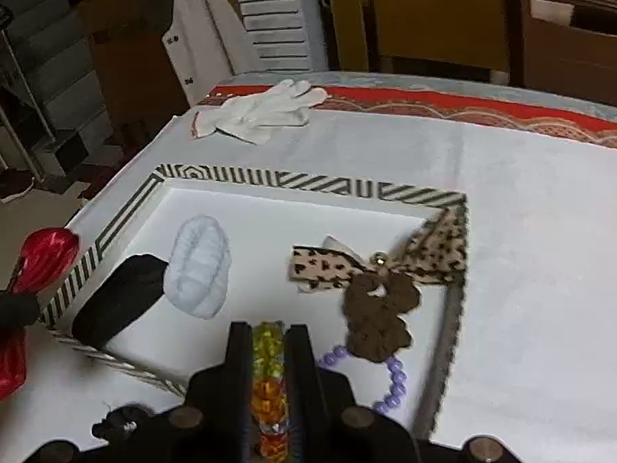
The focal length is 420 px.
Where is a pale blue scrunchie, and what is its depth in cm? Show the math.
Pixel: (195, 280)
Edges: (186, 312), (216, 221)
Apparent size = √((216 − 186)² + (312 − 221)²) = 96 px
Physical size ≈ 8.1 cm
Distance = focal length × physical size / apparent size = 420 × 8.1 / 96 = 35.4 cm
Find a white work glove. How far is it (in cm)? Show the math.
Pixel: (247, 117)
Edges: (197, 137), (326, 93)
Apparent size = √((326 − 197)² + (137 − 93)²) = 136 px
Physical size ≈ 19.2 cm
Distance = focal length × physical size / apparent size = 420 × 19.2 / 136 = 59.3 cm
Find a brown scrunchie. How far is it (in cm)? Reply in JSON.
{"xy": [376, 329], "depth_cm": 27.6}
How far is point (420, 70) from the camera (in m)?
0.961
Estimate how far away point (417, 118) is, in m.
0.494
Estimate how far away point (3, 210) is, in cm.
206.7
